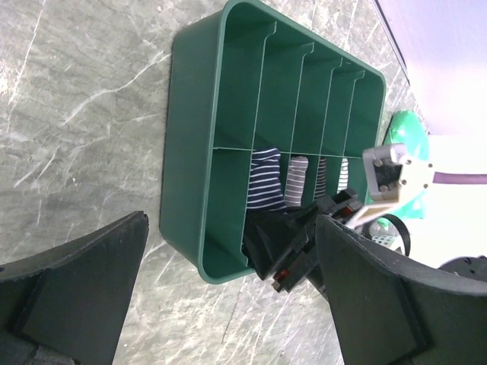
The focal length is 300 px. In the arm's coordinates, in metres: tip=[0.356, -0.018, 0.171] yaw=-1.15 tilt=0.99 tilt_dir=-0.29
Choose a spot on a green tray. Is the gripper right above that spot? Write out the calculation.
Green tray: pixel (257, 81)
Where the gripper would land: (109, 178)
Gap right in the picture ≈ 0.106 m
Gap up in the picture ≈ 0.085 m
Picture right, in the arm's axes = (cos(yaw), sin(yaw)) = (cos(-1.15), sin(-1.15)) = (0.408, -0.913)
Picture up, in the arm's axes = (-sin(yaw), cos(yaw)) = (0.913, 0.408)
Move = gap right × picture right + gap up × picture up = 0.106 × (0.408, -0.913) + 0.085 × (0.913, 0.408) = (0.121, -0.062) m
Goal = tip + move = (0.356, -0.018) + (0.121, -0.062) = (0.477, -0.080) m
Length of the move = √(0.121² + (-0.062)²) = 0.136 m
Lined up (within 0.02 m)? 0.136 ≥ 0.02, so no
